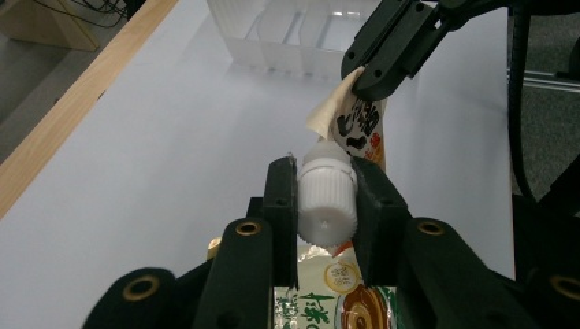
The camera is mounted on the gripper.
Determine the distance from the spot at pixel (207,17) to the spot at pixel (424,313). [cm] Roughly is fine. 51 centimetres
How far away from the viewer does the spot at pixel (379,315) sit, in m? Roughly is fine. 0.22 metres
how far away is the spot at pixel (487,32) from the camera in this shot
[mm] 382 millimetres
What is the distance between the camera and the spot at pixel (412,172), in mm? 297 millimetres
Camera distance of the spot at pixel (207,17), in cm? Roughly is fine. 47 centimetres
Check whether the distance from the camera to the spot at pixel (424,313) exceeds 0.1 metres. no
